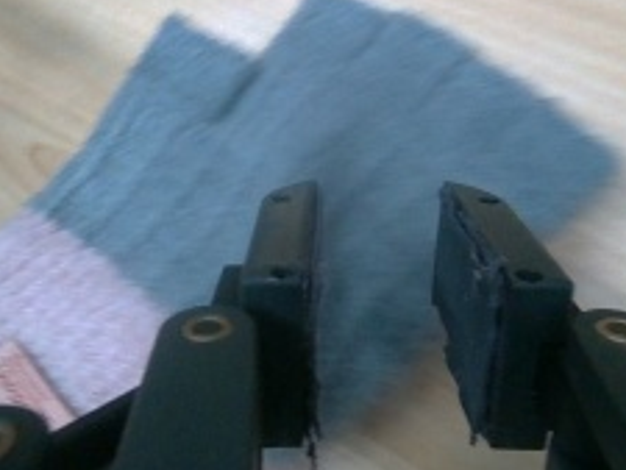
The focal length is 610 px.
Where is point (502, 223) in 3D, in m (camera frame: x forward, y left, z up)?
(0.085, -0.027, 0.002)

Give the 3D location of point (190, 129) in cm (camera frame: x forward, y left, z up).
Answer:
(14.3, 2.9, 2.5)

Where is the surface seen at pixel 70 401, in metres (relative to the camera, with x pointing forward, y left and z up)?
(0.123, 0.049, -0.033)

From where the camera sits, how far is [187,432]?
55 millimetres

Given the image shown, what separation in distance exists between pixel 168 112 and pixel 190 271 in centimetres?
4.6

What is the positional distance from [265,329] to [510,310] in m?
0.03

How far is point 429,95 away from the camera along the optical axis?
13.9 centimetres

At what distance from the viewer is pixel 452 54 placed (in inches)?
5.82

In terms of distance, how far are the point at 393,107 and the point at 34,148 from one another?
0.11 m

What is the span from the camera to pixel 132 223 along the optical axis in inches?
5.32

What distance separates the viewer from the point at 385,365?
10.9cm

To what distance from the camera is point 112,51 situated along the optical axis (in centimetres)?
19.3

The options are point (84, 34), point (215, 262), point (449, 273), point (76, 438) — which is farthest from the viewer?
point (84, 34)

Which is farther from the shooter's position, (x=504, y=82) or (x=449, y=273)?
(x=504, y=82)

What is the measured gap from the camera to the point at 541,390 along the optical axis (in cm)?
7.6

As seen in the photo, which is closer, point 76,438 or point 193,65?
point 76,438

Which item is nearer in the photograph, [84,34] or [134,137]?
[134,137]

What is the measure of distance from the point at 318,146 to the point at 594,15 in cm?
9.7

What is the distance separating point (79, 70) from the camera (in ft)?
0.63

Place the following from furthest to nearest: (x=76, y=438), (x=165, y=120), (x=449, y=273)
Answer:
(x=165, y=120) → (x=449, y=273) → (x=76, y=438)

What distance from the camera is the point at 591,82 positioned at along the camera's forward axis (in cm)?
16.3

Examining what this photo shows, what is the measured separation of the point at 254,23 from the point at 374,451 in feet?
0.43
